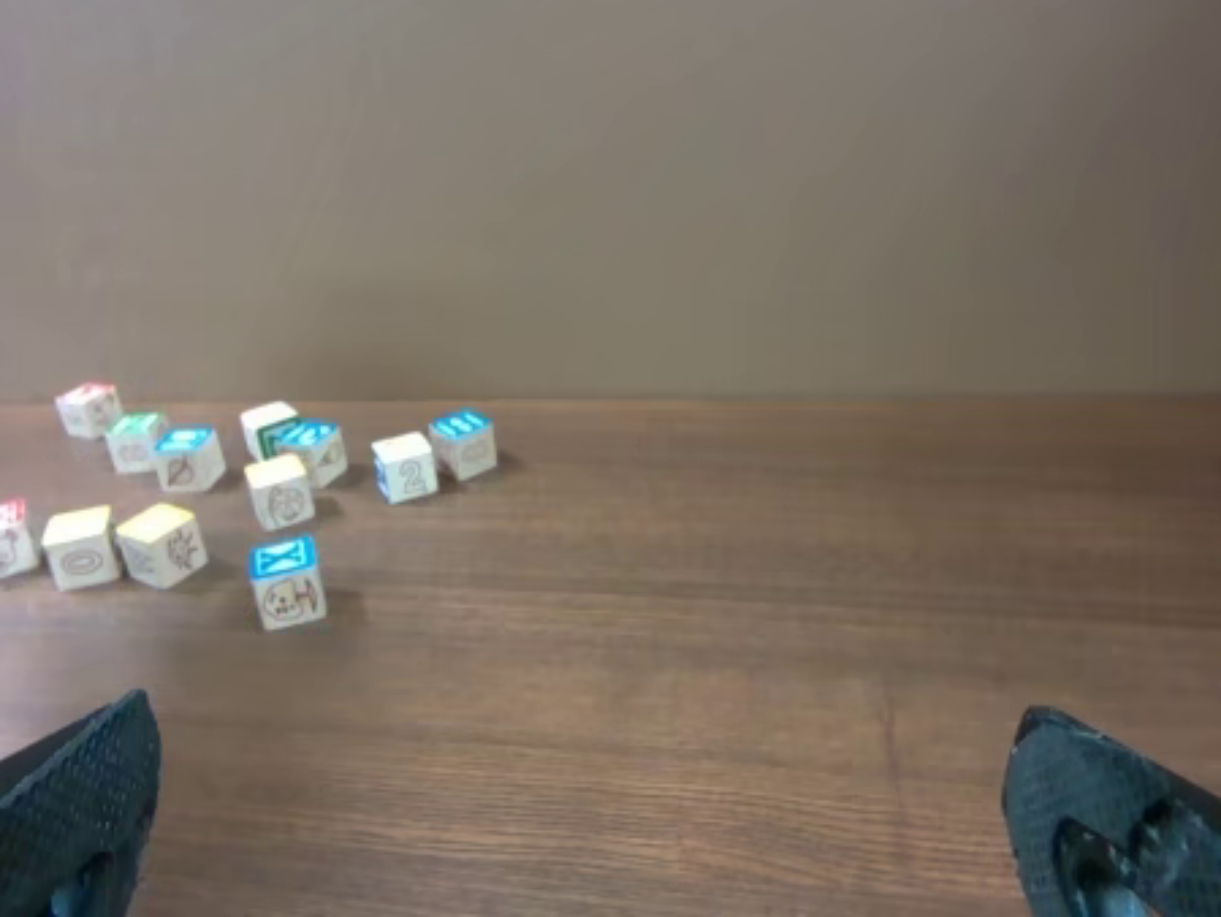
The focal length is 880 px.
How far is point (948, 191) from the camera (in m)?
0.561
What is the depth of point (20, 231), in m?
0.646
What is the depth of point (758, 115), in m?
0.554
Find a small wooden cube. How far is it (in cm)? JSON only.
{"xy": [77, 535], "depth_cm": 44.9}
